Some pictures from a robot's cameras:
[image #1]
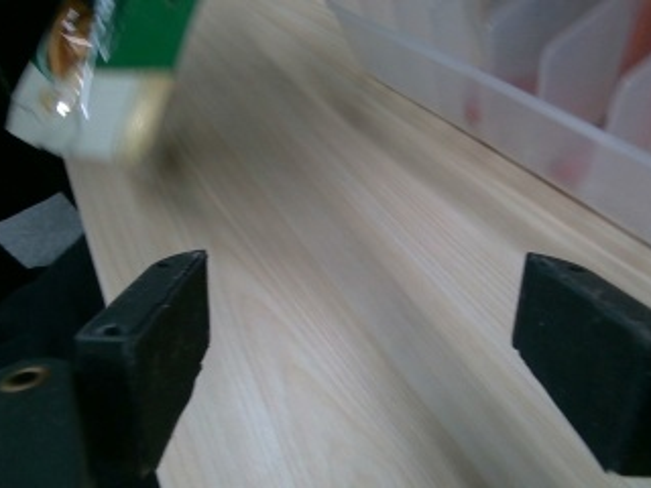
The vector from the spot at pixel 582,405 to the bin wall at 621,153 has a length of 3.3 inches.
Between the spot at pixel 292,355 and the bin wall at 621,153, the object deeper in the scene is the spot at pixel 292,355.
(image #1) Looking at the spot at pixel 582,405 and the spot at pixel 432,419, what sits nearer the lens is the spot at pixel 582,405.
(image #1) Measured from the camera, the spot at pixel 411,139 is 8.8 inches away.
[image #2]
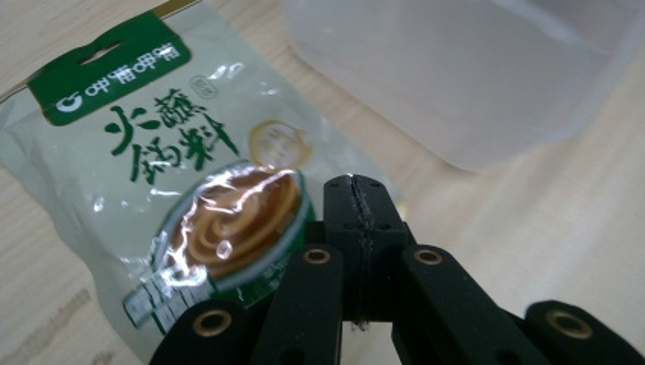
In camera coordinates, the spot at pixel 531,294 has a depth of 5.6 inches.
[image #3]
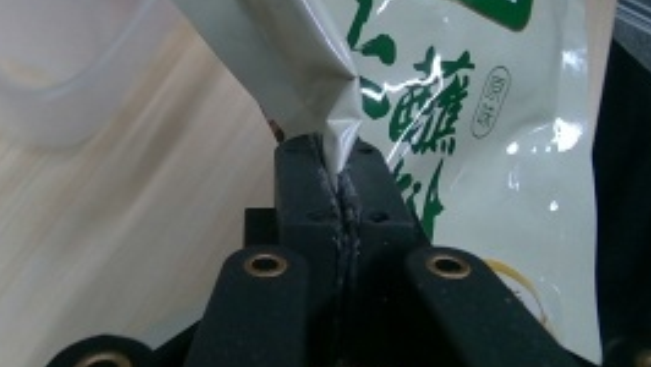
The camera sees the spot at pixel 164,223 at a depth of 7.8 inches.
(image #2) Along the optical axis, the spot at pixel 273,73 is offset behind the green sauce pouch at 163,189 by 1.4 inches.
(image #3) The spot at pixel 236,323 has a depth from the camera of 2.4 inches.
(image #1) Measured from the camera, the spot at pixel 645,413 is 2.5 inches away.
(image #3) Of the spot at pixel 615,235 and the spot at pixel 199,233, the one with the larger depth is the spot at pixel 615,235.
